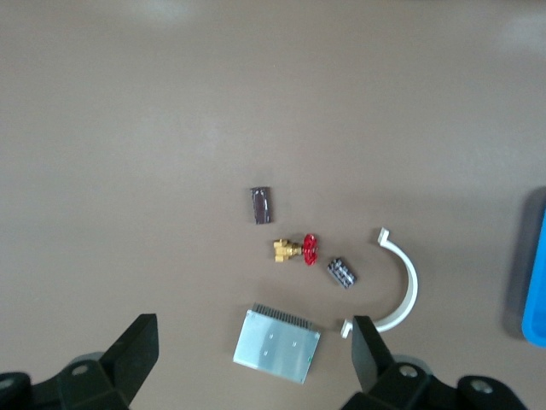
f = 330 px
Prompt: How far do you reckon the surface at (448, 92) is from the surface at (345, 378)? Roughly is fine.
Response: 21 inches

Prompt: Range to the surface at (308, 82)? Roughly is fine.
Response: 22 inches

Prompt: Say the depth of the surface at (345, 378). Roughly is fine.
Response: 24 inches

Prompt: Tell me the distance from the viewpoint to the surface at (529, 104). Roughly is fine.
Response: 21 inches

Prompt: Estimate the camera's range to the surface at (478, 328). Roughly is fine.
Response: 22 inches

Prompt: If I drew a straight line from the surface at (133, 189) to the surface at (529, 104), how long would it be? Roughly is fine.
Response: 27 inches

Prompt: What's the distance from my viewpoint to the surface at (133, 189)? Roughly is fine.
Response: 23 inches

Prompt: Depth of the surface at (448, 92) from the viewer? Roughly is fine.
Response: 21 inches

